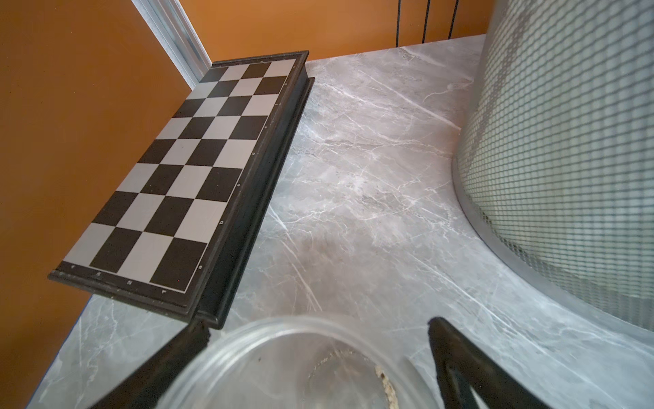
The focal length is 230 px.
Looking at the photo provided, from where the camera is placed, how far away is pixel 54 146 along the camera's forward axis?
0.775ft

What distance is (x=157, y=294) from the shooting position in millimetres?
166

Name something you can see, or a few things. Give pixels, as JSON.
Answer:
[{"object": "clear jar", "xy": [290, 357]}]

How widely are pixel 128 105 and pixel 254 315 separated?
1.047 ft

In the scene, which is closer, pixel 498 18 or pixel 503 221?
pixel 498 18

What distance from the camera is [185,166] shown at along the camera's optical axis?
23.6 cm

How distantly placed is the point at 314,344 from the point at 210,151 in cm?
19.6

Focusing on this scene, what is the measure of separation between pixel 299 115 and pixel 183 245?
0.197 metres

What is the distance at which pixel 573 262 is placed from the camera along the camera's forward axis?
120 millimetres

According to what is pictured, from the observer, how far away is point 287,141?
0.894ft

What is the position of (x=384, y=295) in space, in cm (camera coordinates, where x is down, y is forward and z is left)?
(6.5, 16.8, -4.7)

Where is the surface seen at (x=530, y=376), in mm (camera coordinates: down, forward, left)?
(94, 131, -120)

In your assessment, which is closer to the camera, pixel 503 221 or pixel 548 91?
pixel 548 91

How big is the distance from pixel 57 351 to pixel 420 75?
0.466 m

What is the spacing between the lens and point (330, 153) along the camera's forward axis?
25.5 cm

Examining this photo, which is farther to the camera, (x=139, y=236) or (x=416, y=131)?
(x=416, y=131)

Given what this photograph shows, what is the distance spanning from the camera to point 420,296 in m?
0.163

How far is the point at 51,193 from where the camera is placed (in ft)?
0.757
